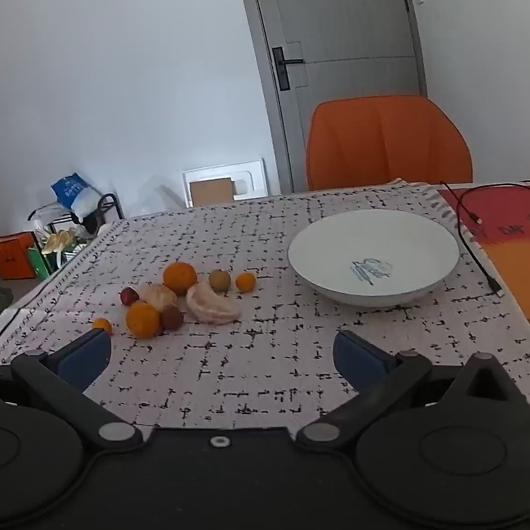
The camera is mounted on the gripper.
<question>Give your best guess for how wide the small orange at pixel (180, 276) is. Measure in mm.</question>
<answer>My estimate is 40 mm.</answer>
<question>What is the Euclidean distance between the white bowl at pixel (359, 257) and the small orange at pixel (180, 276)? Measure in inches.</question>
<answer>It's about 9.1 in.</answer>
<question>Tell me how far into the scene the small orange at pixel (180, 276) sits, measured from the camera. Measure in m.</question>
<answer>Around 0.435 m.</answer>
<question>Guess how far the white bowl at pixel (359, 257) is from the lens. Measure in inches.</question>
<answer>16.7 in or so.</answer>
